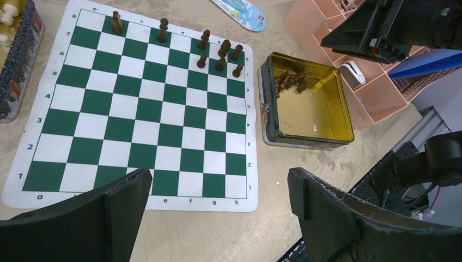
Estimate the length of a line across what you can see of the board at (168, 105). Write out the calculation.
Real span ≈ 33.7 cm
Edge pixels: (33, 103), (254, 107)
Apparent span = sqrt((254 - 33)^2 + (107 - 103)^2) = 221 px
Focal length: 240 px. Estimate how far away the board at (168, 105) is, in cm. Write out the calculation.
Distance from the camera = focal length * real span / apparent span = 240 * 33.7 / 221 = 36.6 cm
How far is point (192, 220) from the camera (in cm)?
34.0
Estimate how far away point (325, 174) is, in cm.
46.1
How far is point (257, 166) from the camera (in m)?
0.410
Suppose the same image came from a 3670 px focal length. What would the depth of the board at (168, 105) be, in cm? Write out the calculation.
Distance from the camera = focal length * real span / apparent span = 3670 * 33.7 / 221 = 559.6 cm
